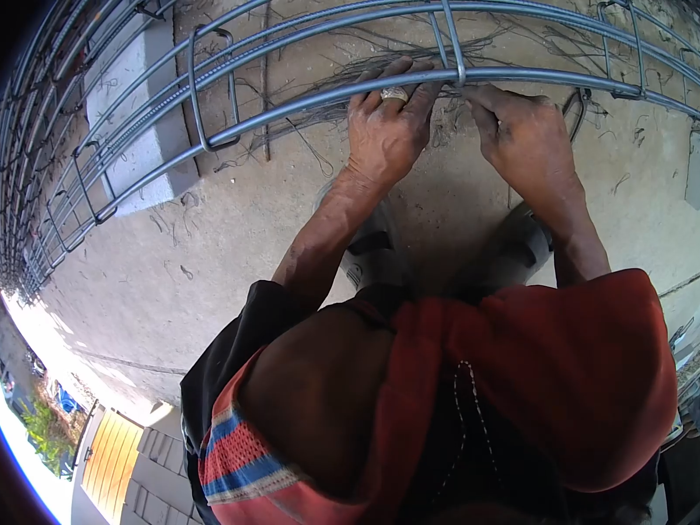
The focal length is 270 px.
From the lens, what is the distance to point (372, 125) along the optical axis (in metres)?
0.201

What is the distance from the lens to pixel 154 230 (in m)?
0.459

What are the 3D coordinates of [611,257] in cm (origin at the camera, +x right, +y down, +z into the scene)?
(57.7, -0.9, 38.7)

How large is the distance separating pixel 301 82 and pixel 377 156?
0.189 meters

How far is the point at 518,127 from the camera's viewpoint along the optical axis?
0.138 metres

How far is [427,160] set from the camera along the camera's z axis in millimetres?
349

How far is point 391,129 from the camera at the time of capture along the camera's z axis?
0.195m

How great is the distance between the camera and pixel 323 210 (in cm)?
27.4

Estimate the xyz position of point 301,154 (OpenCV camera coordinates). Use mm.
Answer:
(-72, -153, 362)

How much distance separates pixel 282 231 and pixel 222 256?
5.97 inches

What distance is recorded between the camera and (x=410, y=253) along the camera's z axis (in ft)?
1.440

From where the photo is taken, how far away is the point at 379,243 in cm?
38.5

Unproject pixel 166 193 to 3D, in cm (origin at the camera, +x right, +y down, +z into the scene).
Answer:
(-27.7, -10.0, 32.5)

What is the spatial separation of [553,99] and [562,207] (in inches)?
10.16

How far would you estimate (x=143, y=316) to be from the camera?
0.659m

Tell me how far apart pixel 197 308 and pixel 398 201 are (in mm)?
537
